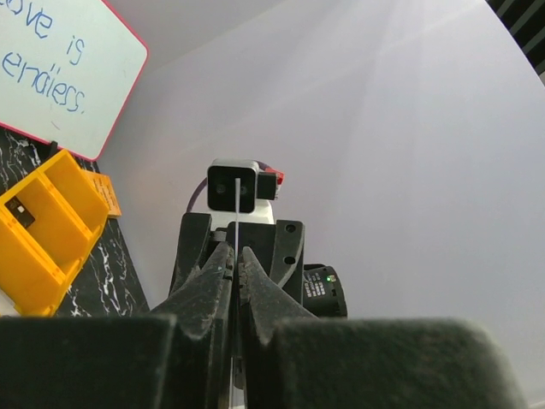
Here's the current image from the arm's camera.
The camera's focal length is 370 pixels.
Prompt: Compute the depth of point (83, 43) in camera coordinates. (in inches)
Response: The depth is 26.5 in.

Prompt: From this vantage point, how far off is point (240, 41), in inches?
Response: I'd say 36.1 in.

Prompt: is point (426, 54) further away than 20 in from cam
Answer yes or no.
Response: Yes

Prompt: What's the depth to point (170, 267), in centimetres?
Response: Maybe 86.9 cm.

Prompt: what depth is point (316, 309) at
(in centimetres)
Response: Estimated at 33.6 cm.

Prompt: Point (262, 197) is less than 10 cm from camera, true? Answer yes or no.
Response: No

